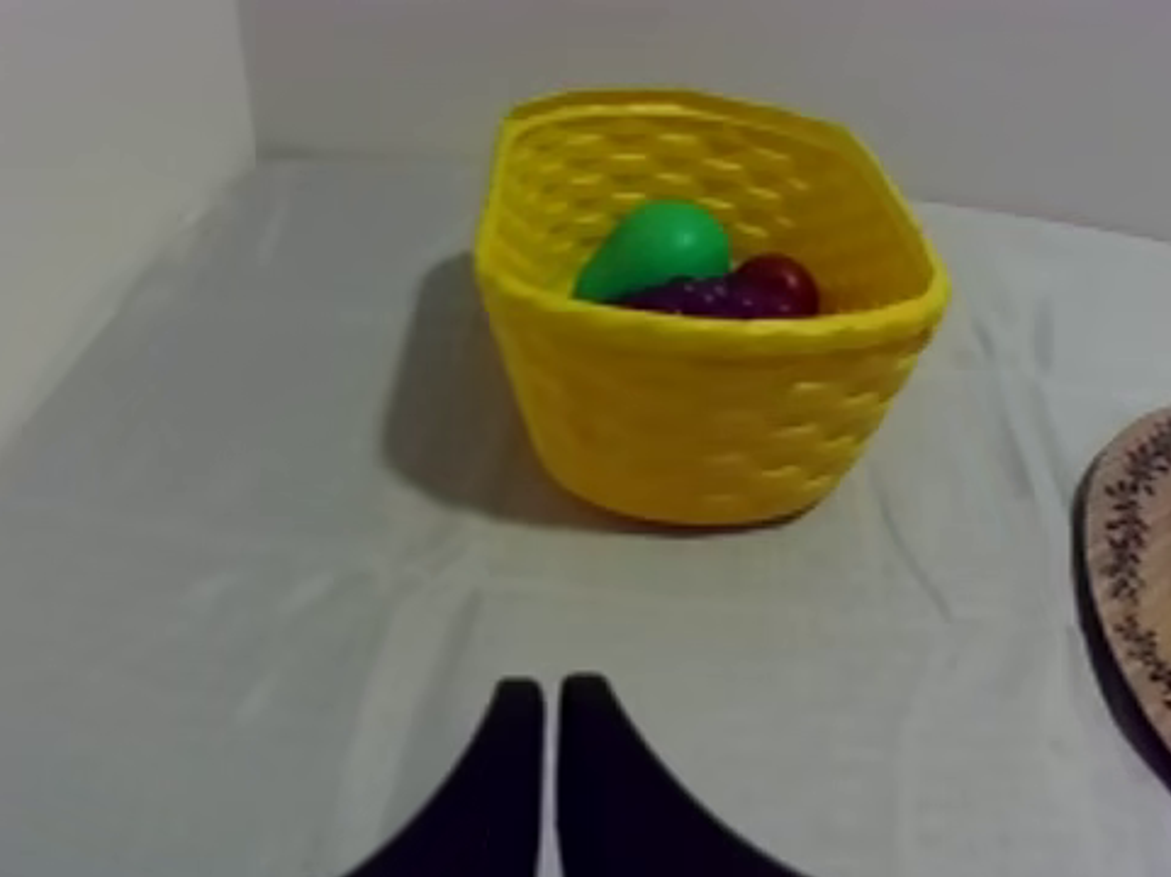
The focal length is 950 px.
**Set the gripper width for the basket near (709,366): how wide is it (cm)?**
17 centimeters.

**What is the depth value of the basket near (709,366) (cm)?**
32 centimeters.

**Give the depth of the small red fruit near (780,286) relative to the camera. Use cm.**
45 centimeters.

